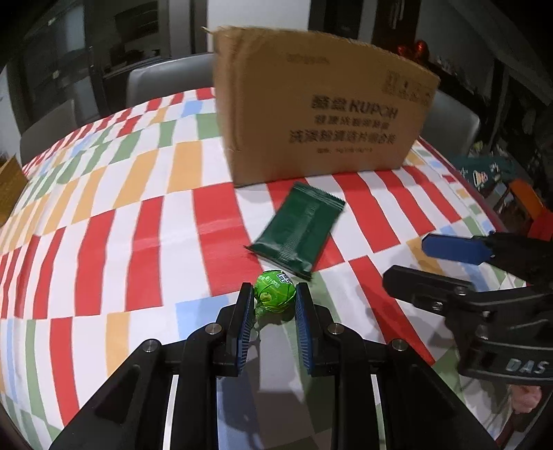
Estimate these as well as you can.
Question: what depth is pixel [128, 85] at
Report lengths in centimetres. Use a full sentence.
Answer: Pixel [128, 85] is at a depth of 42.5 centimetres.

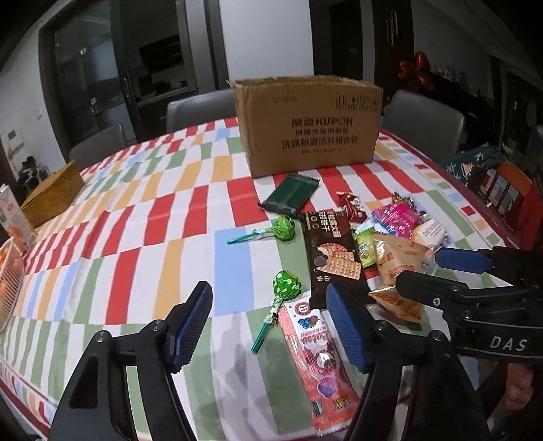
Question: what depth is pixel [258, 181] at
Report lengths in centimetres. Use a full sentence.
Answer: Pixel [258, 181] is at a depth of 32.3 centimetres.

